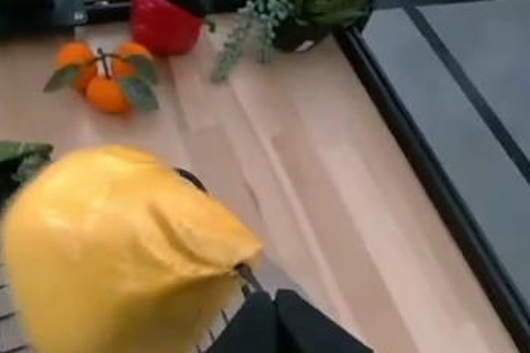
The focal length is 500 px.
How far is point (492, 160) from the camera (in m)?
1.902
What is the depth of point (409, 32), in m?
2.163
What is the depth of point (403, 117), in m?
0.576
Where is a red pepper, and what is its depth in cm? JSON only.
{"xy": [166, 28], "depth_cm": 52.9}
